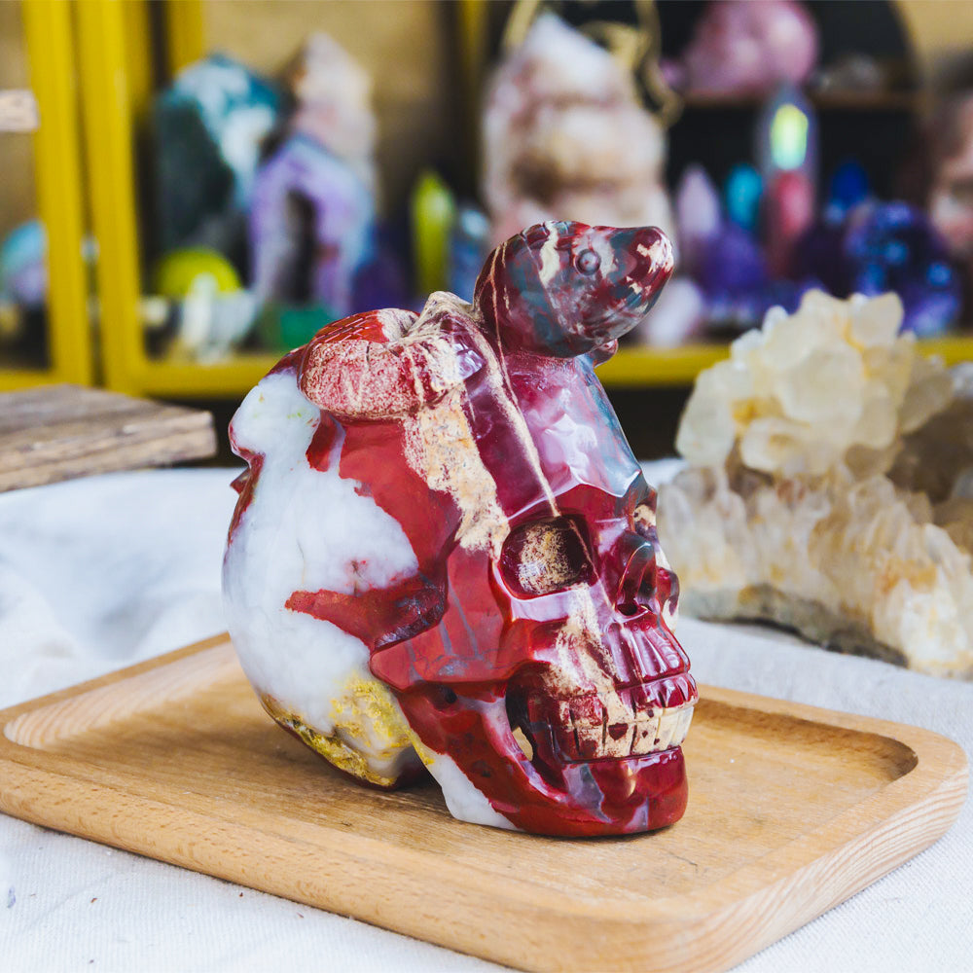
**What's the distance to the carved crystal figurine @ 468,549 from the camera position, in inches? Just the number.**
17.6

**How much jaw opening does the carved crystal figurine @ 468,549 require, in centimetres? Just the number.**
9.7

